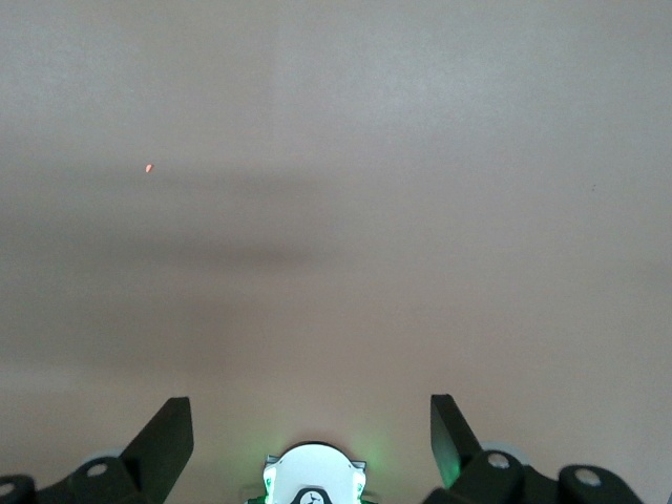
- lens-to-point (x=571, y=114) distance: 57 centimeters
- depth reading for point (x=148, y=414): 73 centimeters
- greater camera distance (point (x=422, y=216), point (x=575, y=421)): point (x=575, y=421)
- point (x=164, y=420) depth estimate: 13 centimeters
